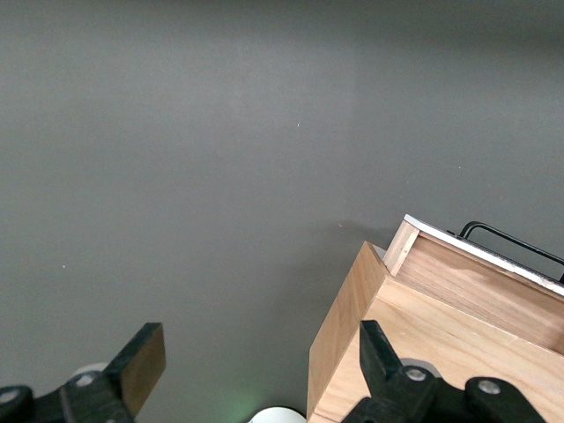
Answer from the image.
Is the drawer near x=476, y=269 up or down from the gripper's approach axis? down
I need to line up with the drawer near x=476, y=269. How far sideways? right 0.284 m
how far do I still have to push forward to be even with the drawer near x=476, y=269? approximately 0.320 m
